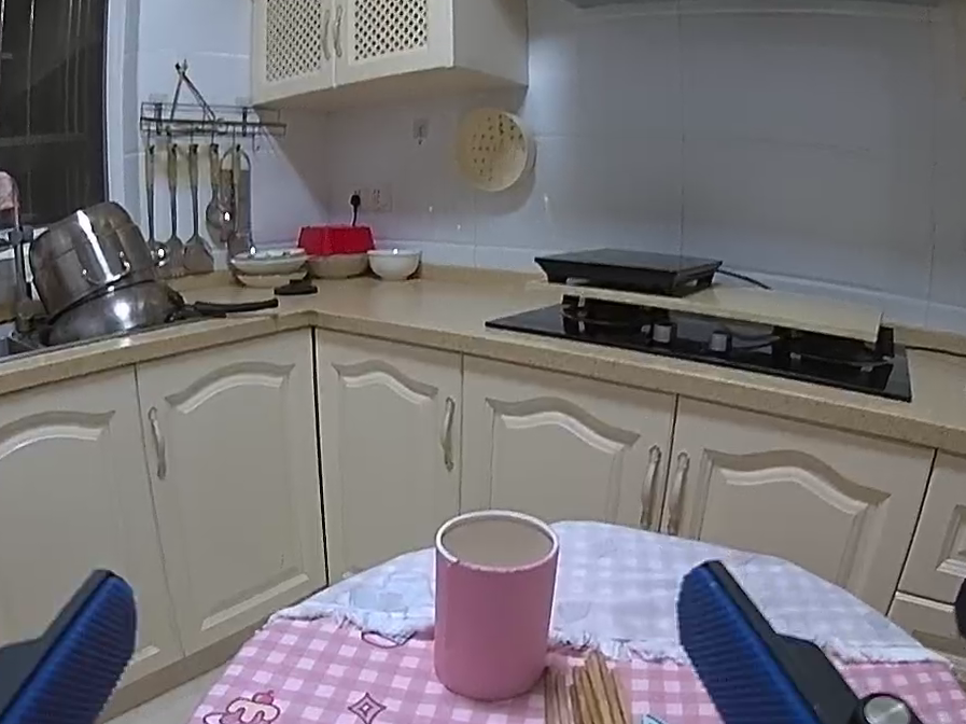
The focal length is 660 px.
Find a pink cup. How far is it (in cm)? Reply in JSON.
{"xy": [503, 644], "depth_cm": 40.7}
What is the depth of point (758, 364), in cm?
94.5
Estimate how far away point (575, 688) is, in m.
0.42
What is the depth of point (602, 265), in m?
1.12
